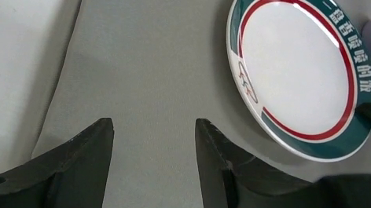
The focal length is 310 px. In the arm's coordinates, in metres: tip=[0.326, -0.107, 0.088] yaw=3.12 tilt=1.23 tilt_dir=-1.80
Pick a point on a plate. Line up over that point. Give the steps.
Plate: pixel (302, 64)
Where the gripper would land: (104, 143)
Error right in the picture ≈ 0.216 m
Error up in the picture ≈ 0.098 m
Picture right, in the arm's axes = (cos(yaw), sin(yaw)) = (cos(3.12), sin(3.12)) = (-1.000, 0.022)
Picture up, in the arm's axes = (-sin(yaw), cos(yaw)) = (-0.022, -1.000)
Move = error right × picture right + error up × picture up = 0.216 × (-1.000, 0.022) + 0.098 × (-0.022, -1.000) = (-0.218, -0.093) m
Target = tip + move = (0.326, -0.107) + (-0.218, -0.093) = (0.108, -0.200) m
Length of the move = √((-0.218)² + (-0.093)²) = 0.237 m
Lined up before moving (within 0.02 m)? 0.237 ≥ 0.02, so no
